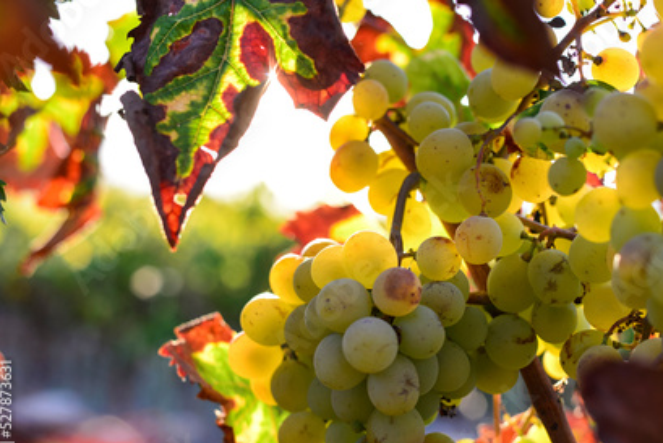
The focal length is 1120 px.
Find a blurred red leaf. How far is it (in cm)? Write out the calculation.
Pixel: (316, 223)
Edges: (282, 234), (355, 208)
Size in pixels = √((355 - 282)² + (234 - 208)²) = 77 px
True size ≈ 3.1 cm
Depth = focal length · true size / size in pixels = 1120 · 3.1 / 77 = 45.1 cm
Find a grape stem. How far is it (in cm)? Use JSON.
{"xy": [553, 417], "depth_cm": 34.6}
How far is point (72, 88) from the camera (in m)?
0.43
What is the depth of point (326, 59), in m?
0.33
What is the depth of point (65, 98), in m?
0.44
